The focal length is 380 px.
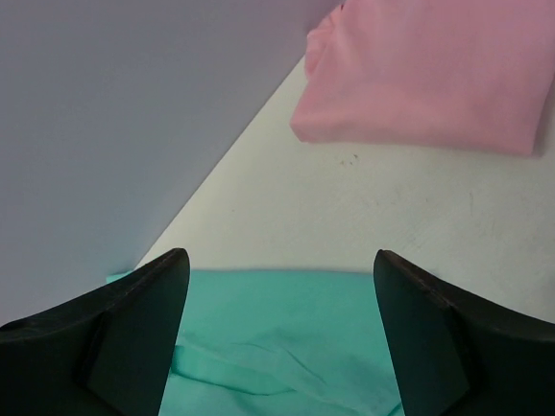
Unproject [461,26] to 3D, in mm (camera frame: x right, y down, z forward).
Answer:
(145, -144, 294)

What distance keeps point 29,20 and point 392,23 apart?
1.096 ft

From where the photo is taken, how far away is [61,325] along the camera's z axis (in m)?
0.07

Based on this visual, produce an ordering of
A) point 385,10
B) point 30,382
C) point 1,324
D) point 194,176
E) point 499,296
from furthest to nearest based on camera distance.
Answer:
1. point 1,324
2. point 194,176
3. point 385,10
4. point 499,296
5. point 30,382

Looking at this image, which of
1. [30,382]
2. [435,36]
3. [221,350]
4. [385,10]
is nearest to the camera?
[30,382]

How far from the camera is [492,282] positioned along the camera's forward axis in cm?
26.9

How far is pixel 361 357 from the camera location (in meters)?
0.33

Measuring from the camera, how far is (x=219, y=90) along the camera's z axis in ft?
1.56

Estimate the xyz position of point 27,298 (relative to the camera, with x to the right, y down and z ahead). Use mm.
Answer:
(-428, 155, 646)

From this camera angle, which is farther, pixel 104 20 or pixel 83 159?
pixel 83 159

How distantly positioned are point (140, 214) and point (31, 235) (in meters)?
0.15

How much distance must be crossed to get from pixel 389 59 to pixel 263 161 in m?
0.20

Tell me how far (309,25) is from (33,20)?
28.8 cm

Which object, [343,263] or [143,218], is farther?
[143,218]

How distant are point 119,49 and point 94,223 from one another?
0.929 feet

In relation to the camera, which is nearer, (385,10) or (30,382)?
(30,382)

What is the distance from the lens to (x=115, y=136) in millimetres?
470

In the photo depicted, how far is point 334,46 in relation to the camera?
0.39 metres

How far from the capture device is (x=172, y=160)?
1.751ft

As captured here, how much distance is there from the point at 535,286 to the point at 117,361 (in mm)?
266

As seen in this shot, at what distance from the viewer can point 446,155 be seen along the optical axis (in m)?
0.31

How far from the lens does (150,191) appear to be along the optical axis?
562mm

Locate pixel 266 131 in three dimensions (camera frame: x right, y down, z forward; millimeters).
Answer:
(-14, -100, 493)
